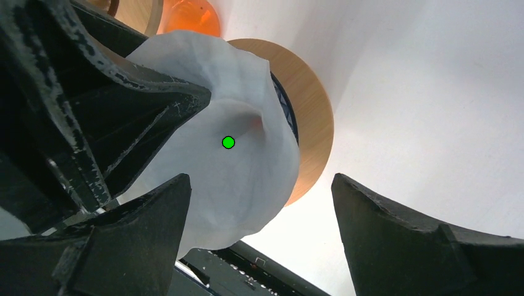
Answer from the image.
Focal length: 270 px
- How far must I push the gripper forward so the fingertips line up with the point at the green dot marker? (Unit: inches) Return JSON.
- {"answer_in": 1.3}
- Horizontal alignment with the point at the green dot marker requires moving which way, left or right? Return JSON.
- {"answer": "left"}
